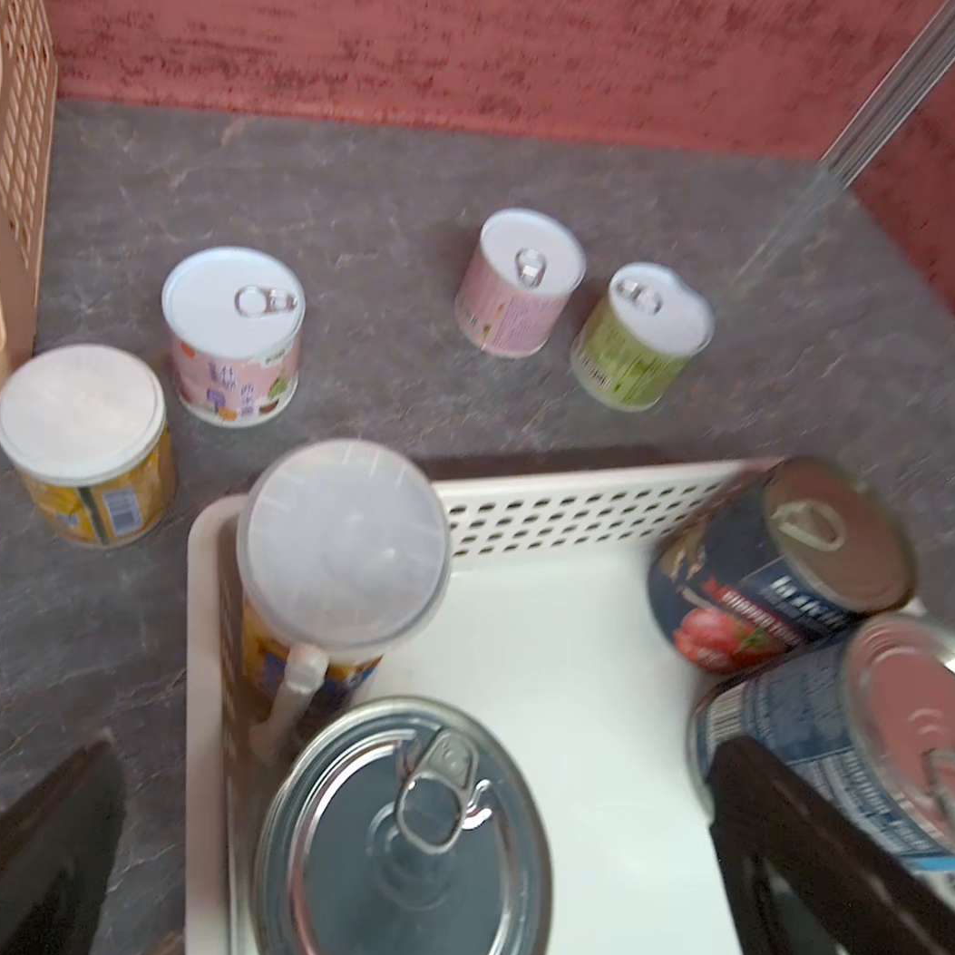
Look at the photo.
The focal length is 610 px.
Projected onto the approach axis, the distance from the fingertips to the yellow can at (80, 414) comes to 17.5 cm.
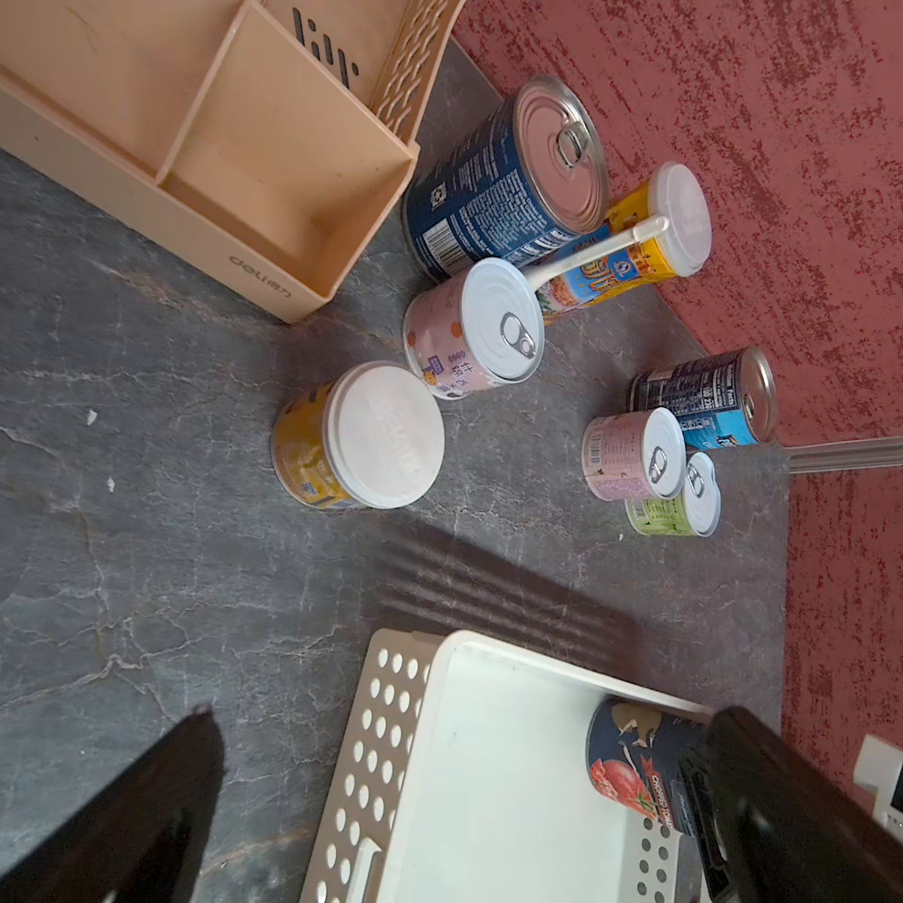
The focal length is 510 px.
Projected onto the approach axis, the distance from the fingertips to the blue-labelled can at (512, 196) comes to 25.7 cm.
